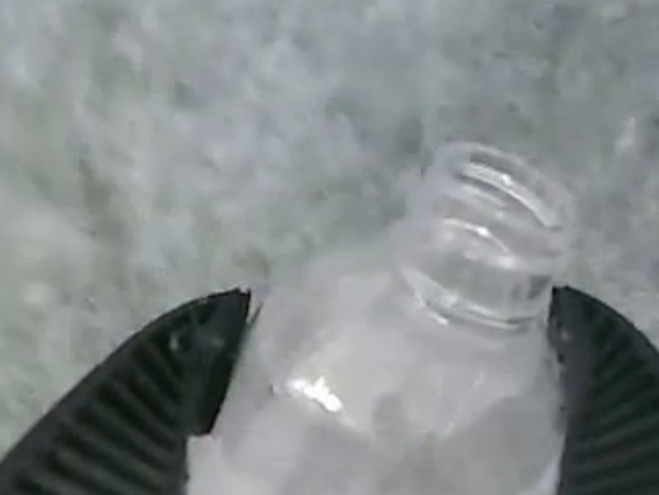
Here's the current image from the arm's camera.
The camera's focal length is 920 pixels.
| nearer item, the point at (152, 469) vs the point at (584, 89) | The point at (152, 469) |
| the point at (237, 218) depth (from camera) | 0.155 meters |
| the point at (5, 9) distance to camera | 0.142 meters |
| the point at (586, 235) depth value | 0.153 meters |
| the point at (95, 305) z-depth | 0.163 meters |
